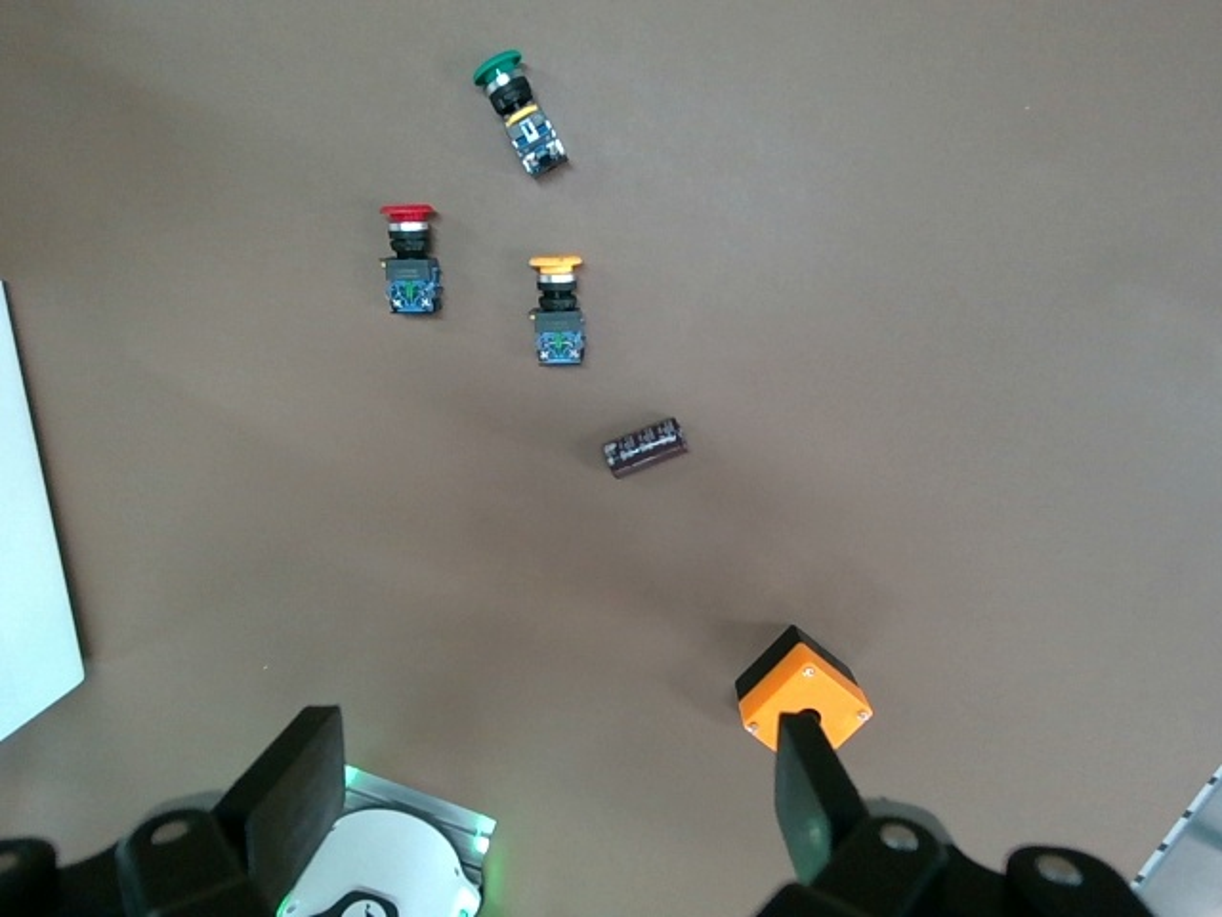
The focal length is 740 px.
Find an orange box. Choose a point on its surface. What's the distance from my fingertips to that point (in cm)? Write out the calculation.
Where the fingertips would meet: at (566, 730), depth ≈ 16.4 cm
Orange box: at (802, 692), depth ≈ 57.8 cm
Ahead = object depth - fingertip depth = 57.8 - 16.4 = 41.4 cm
Right of the fingertips ≈ 15.8 cm
Down from the fingertips ≈ 12.1 cm
Straight-line distance = √(ahead² + right² + down²) = √(41.4² + 15.8² + 12.1²) = 45.9 cm
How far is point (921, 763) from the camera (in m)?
0.67
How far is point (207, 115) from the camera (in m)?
0.54
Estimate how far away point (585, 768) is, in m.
0.68
